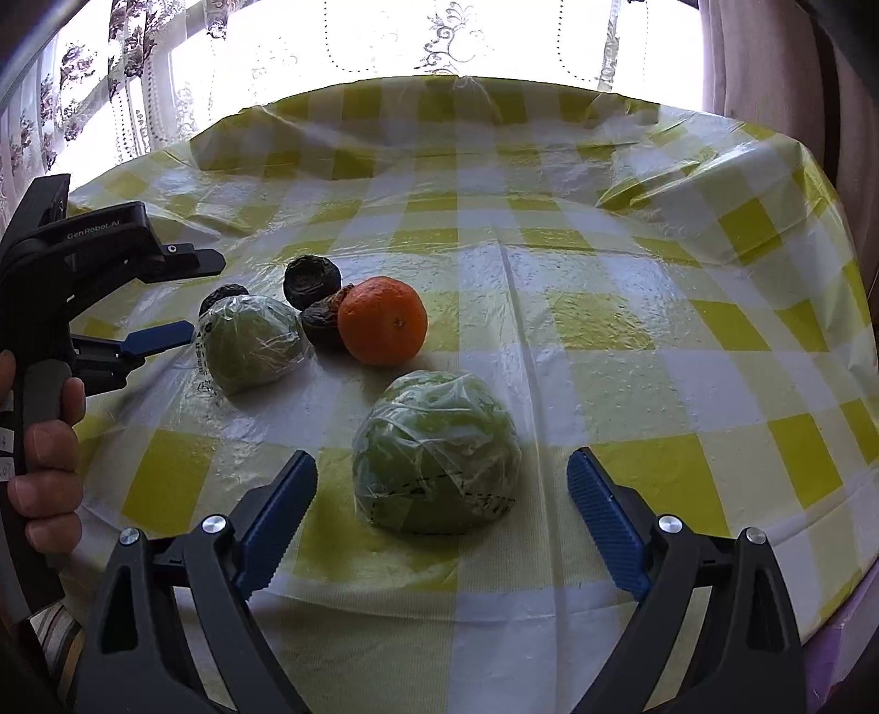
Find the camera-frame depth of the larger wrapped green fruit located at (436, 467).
9.4cm

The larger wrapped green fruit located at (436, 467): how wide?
5.7cm

